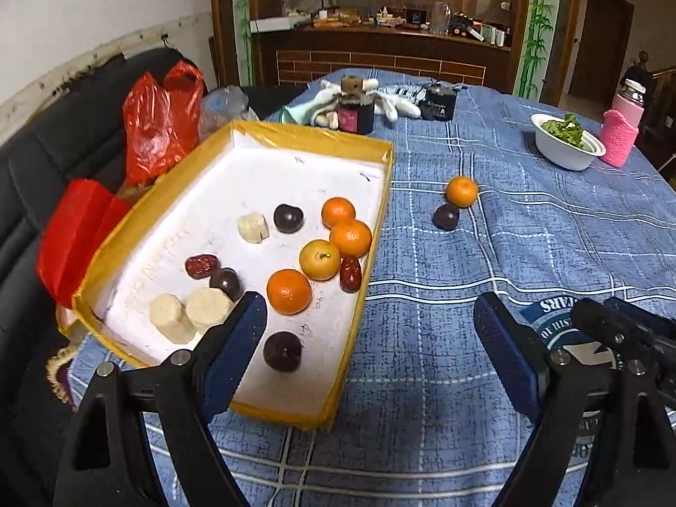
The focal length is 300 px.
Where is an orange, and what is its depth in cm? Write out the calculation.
Position in the image: (290, 292)
Edge pixels: (283, 269), (295, 313)
Size in pixels = sqrt((295 - 283)**2 + (313 - 269)**2) = 46 px
Real size ~ 3.4 cm
Distance from the camera = focal length * real size / size in pixels = 300 * 3.4 / 46 = 22.2 cm
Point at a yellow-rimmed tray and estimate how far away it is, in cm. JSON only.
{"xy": [250, 168], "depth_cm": 35.8}
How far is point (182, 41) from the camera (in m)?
1.206
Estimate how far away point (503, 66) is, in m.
1.097
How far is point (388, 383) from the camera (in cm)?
18.2
